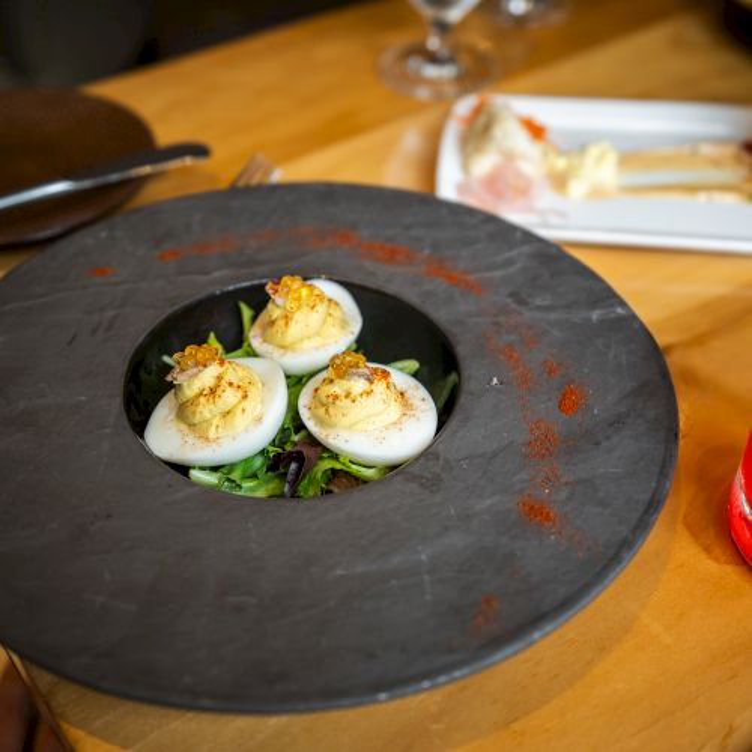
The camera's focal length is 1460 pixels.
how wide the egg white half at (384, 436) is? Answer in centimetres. 4 centimetres.
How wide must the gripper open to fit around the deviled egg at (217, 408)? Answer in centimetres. 5 centimetres.
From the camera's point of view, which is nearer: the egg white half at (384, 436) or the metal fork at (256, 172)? The egg white half.
